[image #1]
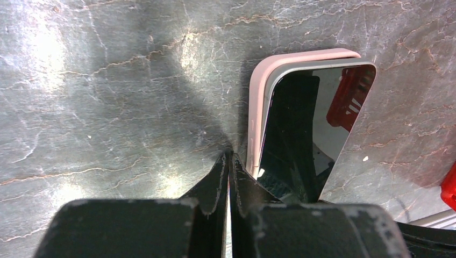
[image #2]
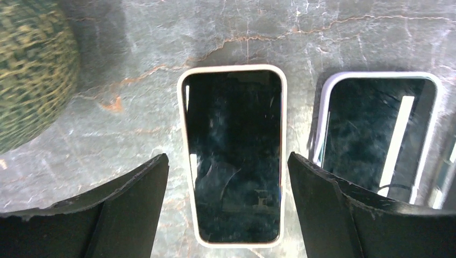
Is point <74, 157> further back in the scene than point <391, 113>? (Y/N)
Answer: Y.
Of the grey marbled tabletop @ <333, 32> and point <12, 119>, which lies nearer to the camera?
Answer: Point <12, 119>.
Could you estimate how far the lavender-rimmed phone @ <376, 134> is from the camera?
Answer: Approximately 6.5 inches.
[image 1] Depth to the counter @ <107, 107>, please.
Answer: Approximately 4.2 inches.
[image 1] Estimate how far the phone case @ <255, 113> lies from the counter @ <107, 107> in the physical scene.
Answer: Approximately 3.0 inches.
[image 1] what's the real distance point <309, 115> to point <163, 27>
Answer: Approximately 3.8 inches.
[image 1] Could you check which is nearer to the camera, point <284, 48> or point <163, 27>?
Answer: Point <163, 27>.
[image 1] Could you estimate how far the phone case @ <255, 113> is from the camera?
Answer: Approximately 5.2 inches.
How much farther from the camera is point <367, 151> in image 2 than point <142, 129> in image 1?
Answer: 2.0 inches.
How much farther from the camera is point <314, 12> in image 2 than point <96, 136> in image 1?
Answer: 1.6 inches.
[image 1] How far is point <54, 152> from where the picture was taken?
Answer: Approximately 4.3 inches.
